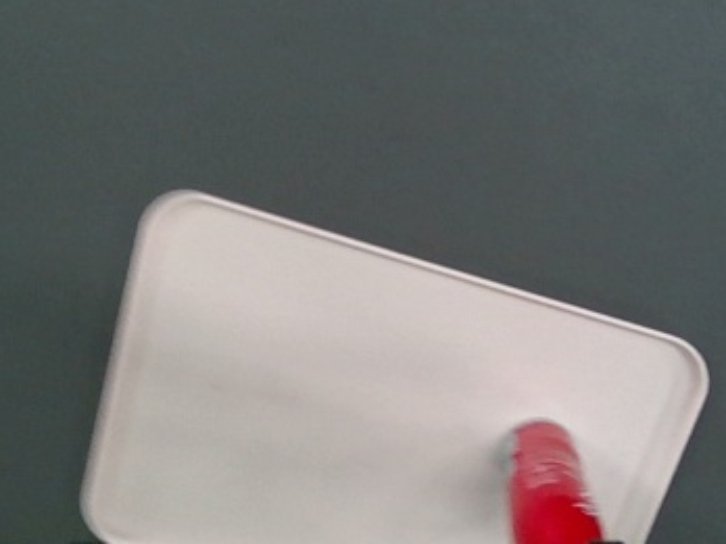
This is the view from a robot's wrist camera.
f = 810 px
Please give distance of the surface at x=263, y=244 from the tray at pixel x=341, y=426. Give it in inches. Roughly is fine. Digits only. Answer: 5
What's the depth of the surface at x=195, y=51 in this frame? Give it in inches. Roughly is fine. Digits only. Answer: 19
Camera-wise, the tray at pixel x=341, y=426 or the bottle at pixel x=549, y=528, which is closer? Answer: bottle
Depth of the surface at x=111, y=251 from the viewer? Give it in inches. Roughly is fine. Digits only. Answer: 20
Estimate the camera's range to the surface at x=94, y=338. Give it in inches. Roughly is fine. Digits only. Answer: 21
